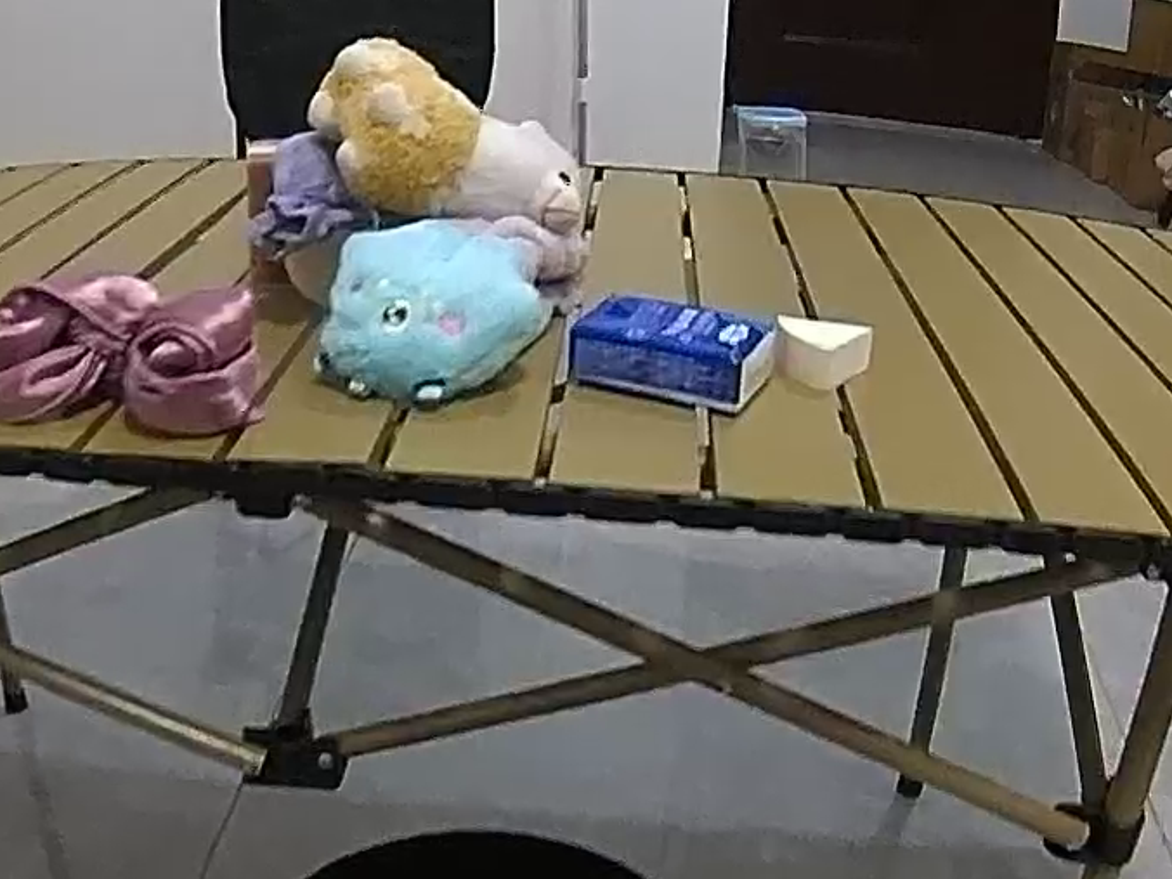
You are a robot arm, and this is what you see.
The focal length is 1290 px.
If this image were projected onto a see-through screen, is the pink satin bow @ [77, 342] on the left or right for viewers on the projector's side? left
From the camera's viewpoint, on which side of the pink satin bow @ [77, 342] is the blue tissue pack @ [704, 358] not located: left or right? left
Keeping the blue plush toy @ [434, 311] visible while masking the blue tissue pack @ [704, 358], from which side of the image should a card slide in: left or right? right
